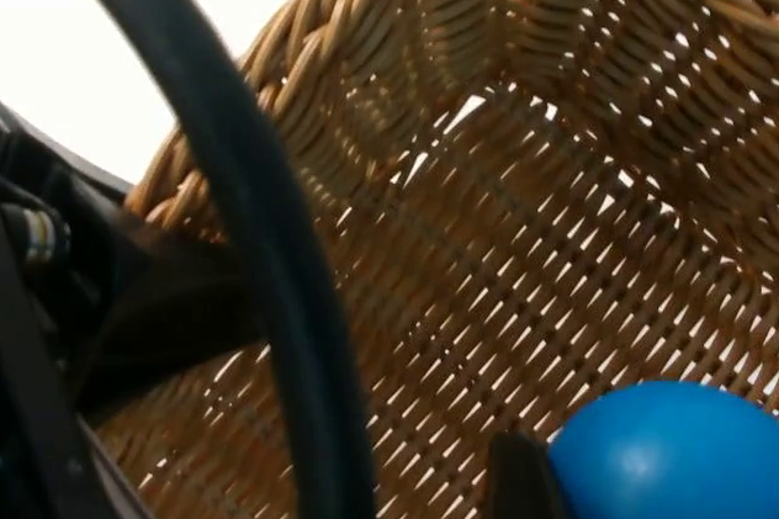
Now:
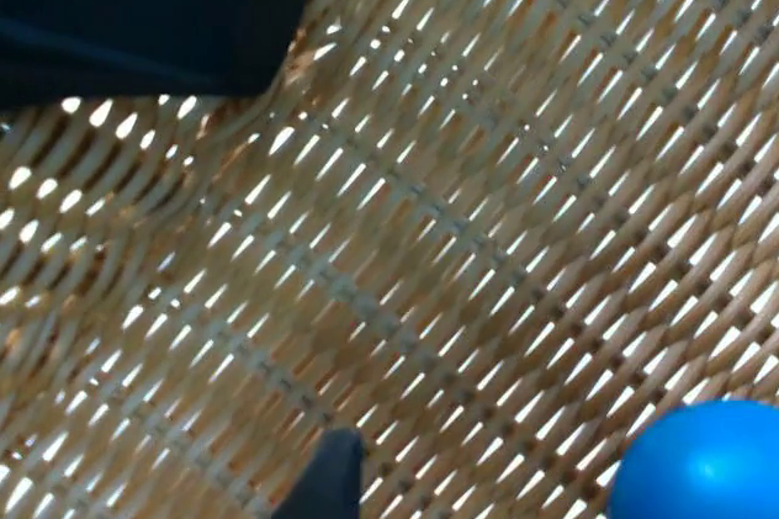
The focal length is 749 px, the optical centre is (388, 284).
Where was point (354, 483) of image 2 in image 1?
on the gripper
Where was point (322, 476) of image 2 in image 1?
on the gripper
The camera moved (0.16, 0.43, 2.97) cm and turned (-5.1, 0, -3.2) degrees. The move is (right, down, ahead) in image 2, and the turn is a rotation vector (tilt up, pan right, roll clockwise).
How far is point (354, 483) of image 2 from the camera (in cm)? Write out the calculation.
In image 1: it moves with the camera, so can't triangulate
Estimated depth ≈ 10.1 cm
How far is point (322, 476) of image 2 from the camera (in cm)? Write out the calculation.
In image 1: it moves with the camera, so can't triangulate
Estimated depth ≈ 9.9 cm
